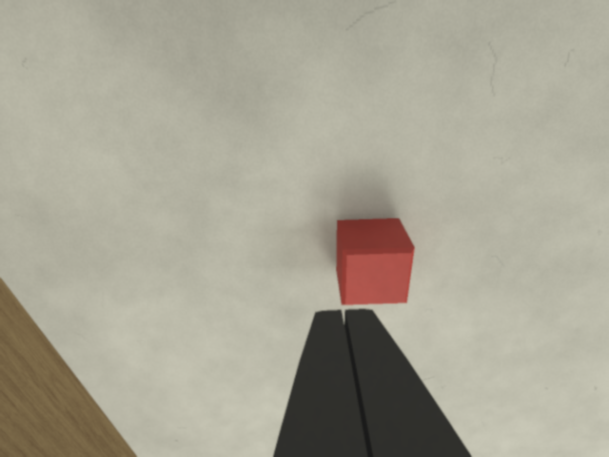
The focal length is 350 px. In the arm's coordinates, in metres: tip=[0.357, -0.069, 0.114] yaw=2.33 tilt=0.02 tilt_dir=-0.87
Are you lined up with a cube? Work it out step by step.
Cube: pixel (373, 261)
Spot straight below the gripper: (327, 220)
Error right in the picture ≈ 0.015 m
Error up in the picture ≈ -0.003 m
Picture right, in the arm's axes = (cos(yaw), sin(yaw)) = (cos(2.33), sin(2.33)) = (-0.688, 0.725)
Picture up, in the arm's axes = (-sin(yaw), cos(yaw)) = (-0.725, -0.688)
Move = error right × picture right + error up × picture up = 0.015 × (-0.688, 0.725) + (-0.003) × (-0.725, -0.688) = (-0.008, 0.013) m
Goal = tip + move = (0.357, -0.069) + (-0.008, 0.013) = (0.349, -0.056) m
Distance to move = √((-0.008)² + 0.013²) = 0.015 m
Lined up (within 0.02 m)? 0.015 < 0.02, so yes
